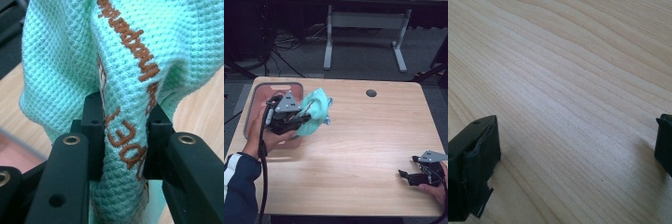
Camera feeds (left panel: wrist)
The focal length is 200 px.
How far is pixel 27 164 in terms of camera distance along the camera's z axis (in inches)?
12.27

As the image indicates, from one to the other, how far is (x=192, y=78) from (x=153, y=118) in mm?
26

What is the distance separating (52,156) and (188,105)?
1.004ft

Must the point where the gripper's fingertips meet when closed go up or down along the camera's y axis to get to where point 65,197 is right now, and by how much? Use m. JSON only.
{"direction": "down", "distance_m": 0.020}

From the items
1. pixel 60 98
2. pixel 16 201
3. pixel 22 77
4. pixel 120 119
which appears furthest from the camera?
pixel 22 77

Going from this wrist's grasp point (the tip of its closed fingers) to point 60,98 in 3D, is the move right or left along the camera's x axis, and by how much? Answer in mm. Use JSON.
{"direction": "left", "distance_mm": 31}

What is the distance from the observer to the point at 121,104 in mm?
76

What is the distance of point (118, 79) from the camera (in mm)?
75

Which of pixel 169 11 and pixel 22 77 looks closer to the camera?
pixel 169 11

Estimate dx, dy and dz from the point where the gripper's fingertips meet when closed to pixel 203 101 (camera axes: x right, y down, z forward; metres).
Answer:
(0.144, -0.019, 0.223)

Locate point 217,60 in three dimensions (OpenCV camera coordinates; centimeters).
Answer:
(4.4, -2.2, 8.6)

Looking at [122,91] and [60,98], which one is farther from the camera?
[60,98]

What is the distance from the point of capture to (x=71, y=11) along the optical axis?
82mm

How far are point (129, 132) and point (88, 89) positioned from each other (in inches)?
1.43

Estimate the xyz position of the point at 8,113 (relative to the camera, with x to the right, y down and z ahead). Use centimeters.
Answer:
(-20.0, 0.3, 38.4)

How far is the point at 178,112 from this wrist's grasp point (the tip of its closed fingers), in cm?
24.0

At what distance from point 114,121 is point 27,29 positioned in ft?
0.20

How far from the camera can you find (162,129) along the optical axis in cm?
8.2

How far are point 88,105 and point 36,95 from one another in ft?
0.09

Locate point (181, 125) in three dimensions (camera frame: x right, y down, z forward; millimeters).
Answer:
(107, 21, 316)

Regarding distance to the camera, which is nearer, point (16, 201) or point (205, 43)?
point (16, 201)

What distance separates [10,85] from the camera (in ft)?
1.40

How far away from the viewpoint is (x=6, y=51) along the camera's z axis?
1775mm

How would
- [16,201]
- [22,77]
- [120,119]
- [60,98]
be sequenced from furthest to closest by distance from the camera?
[22,77] → [60,98] → [120,119] → [16,201]

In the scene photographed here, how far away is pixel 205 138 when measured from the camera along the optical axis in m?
0.30

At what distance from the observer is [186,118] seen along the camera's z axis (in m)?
0.32

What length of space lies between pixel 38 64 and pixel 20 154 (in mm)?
263
